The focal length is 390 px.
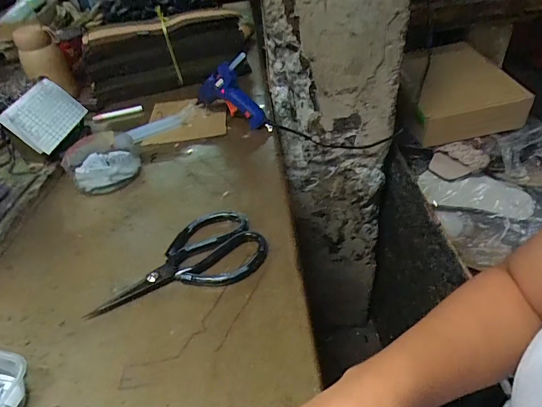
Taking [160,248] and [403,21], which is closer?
[160,248]

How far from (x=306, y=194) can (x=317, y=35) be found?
0.999 feet

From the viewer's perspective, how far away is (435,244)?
0.59 meters

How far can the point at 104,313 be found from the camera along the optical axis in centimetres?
38.0

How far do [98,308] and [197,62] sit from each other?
53.8cm

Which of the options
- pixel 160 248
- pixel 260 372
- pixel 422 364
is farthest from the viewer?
pixel 160 248

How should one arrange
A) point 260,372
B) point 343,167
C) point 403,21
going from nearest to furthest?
point 260,372, point 403,21, point 343,167

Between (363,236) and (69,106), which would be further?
(363,236)

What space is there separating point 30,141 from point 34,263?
0.588 feet

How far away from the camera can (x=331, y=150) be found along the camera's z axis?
69.5cm

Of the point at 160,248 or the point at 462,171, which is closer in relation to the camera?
the point at 160,248

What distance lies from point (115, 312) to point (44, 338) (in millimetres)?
66

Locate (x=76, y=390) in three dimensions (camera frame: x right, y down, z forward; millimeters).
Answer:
(-163, 158, 325)

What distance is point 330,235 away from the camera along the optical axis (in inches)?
33.29

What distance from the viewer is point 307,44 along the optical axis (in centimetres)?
58.2

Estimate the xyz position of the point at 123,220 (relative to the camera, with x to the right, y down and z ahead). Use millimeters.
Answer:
(-188, 21, 490)

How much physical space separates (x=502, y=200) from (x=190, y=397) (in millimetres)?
720

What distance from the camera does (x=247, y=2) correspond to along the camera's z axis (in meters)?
1.12

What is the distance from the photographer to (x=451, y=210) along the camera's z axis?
0.77m

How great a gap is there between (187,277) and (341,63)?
15.38 inches

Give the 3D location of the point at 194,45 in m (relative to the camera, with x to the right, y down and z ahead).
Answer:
(-0.148, -0.304, 0.743)

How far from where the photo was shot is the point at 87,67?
722mm

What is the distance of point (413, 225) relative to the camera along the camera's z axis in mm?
676
